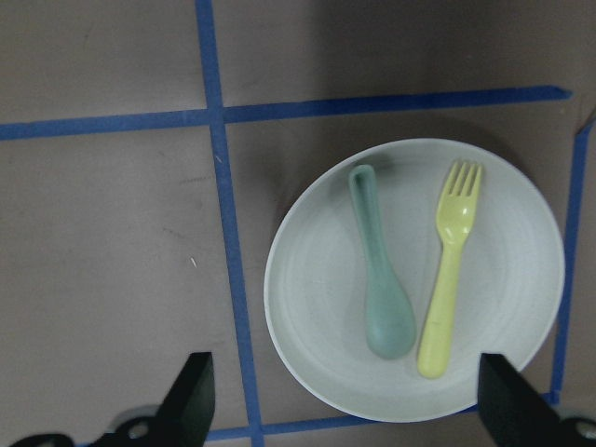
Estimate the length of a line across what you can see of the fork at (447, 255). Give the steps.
Actual size: about 15.6 cm
Edge pixels: (426, 377), (465, 161)
Size in the image = sqrt((465 - 426)^2 + (377 - 161)^2) = 219 px
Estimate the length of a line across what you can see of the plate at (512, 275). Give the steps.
Actual size: about 19.8 cm
Edge pixels: (290, 370), (535, 187)
Size in the image = sqrt((535 - 290)^2 + (370 - 187)^2) = 306 px
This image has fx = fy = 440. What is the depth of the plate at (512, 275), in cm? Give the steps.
Distance from the camera = focal length * actual size / size in the image = 440 * 19.8 / 306 = 28.5 cm
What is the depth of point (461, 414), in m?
0.349
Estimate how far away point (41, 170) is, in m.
0.271
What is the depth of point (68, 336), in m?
0.306
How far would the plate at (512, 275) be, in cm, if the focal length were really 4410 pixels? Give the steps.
Distance from the camera = focal length * actual size / size in the image = 4410 * 19.8 / 306 = 285.4 cm
